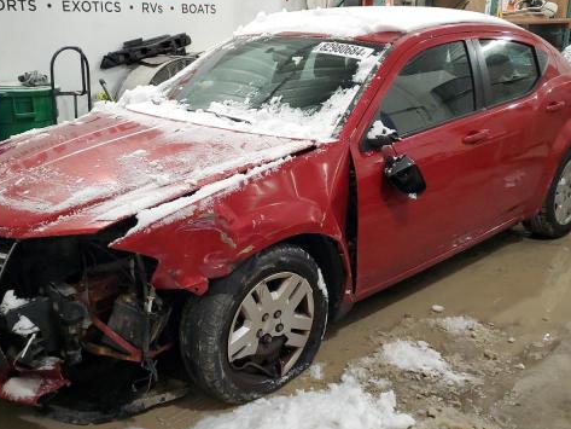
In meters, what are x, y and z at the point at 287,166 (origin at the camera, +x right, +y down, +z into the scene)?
(0.01, -0.20, 2.63)

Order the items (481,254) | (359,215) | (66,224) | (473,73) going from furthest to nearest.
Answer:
(481,254) > (473,73) > (359,215) > (66,224)

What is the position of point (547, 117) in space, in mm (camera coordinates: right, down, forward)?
(1624, -599, 4024)

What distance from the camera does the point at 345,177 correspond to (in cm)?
282

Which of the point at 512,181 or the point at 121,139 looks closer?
the point at 121,139

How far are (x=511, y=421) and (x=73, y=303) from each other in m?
1.84

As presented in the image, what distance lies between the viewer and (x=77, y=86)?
622 centimetres

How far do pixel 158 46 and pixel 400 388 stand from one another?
16.2 feet

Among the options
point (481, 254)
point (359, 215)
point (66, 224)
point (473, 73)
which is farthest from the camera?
point (481, 254)

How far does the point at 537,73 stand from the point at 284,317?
2.48m

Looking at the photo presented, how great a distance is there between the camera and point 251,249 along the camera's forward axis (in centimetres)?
243

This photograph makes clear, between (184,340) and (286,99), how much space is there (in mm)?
1320

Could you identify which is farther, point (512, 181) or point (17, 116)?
point (17, 116)

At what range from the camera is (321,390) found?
109 inches

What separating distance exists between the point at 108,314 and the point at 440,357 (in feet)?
5.32

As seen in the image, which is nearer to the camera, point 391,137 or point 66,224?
point 66,224

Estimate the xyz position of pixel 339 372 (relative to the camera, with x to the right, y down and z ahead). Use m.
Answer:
(0.25, 0.74, 2.95)

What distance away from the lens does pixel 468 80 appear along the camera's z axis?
351cm

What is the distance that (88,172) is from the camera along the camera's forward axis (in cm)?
255

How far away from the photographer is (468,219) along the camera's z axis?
358 centimetres

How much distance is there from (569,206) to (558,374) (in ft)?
6.40

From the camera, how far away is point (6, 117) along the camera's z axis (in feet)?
16.9

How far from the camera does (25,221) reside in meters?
2.18
